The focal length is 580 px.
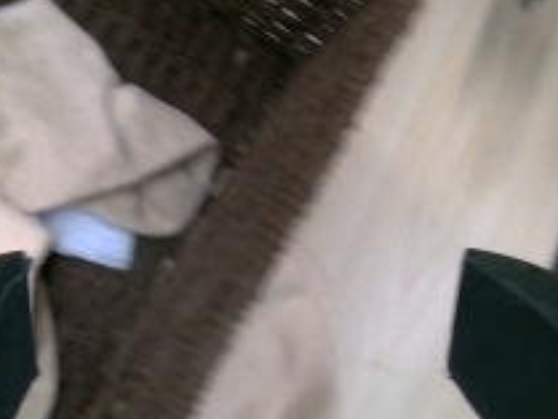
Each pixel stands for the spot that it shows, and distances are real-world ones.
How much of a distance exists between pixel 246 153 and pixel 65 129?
7.4 centimetres

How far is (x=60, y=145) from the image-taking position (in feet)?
0.731

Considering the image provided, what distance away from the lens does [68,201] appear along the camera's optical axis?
223 millimetres

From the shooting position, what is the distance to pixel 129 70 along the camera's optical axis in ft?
0.861

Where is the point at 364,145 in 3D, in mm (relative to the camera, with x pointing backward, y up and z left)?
(-308, 32, -42)

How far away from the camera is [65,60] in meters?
0.222

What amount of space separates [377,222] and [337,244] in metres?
0.025

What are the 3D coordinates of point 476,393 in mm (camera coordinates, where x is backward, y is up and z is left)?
(-94, -29, -30)

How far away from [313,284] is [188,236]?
0.067 meters

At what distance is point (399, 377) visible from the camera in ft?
0.945

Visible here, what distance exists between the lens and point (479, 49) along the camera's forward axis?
34.8cm

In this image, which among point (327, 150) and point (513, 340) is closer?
point (513, 340)

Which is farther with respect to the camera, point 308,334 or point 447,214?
point 447,214

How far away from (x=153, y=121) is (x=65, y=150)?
0.124 feet

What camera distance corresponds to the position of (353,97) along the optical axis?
0.171 meters

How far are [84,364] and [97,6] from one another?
162 mm

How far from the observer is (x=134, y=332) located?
0.731 feet

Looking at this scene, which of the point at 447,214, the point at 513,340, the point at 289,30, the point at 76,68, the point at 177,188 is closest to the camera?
the point at 513,340

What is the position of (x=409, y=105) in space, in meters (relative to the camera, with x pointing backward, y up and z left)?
(-0.323, 0.054, -0.067)

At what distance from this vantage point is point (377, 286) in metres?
0.294

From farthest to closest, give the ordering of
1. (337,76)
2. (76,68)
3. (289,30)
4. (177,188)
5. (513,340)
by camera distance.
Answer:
(289,30), (177,188), (76,68), (337,76), (513,340)

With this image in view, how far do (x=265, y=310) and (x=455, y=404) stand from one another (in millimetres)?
108

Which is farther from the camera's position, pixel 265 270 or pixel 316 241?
pixel 316 241
